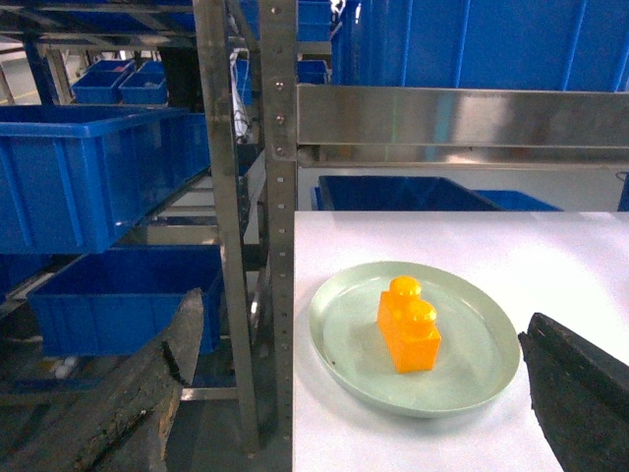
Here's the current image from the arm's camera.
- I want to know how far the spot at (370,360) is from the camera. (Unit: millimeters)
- about 332 mm
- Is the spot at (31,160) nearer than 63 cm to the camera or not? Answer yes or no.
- yes
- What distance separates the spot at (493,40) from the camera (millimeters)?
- about 457 mm
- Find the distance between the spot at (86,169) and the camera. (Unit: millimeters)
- about 482 mm
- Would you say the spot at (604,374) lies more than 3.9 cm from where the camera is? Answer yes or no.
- yes
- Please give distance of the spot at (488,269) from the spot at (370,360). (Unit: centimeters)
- about 21.1 cm
